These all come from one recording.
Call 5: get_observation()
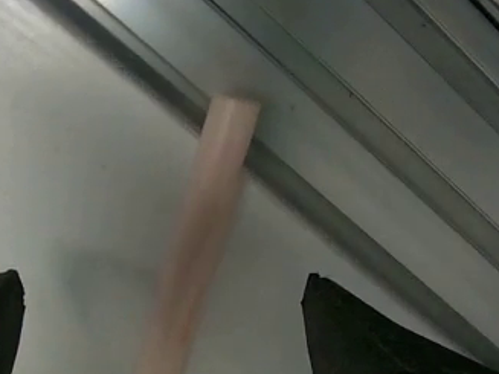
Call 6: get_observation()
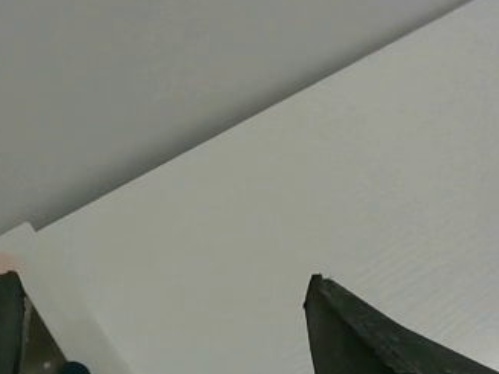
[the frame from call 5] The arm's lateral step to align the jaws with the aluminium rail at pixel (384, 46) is 0.06 m to the right.
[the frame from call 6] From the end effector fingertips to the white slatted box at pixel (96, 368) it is 0.09 m.
